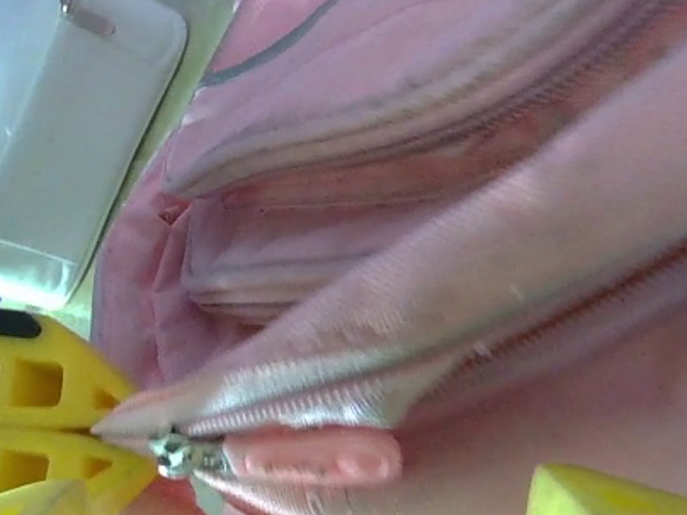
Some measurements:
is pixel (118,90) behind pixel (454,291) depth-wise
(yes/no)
yes
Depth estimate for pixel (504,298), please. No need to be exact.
9 cm
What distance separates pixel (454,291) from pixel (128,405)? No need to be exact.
7 cm
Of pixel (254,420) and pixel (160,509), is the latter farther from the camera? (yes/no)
yes
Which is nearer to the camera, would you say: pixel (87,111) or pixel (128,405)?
pixel (128,405)
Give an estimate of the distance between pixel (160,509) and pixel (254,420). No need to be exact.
6 cm
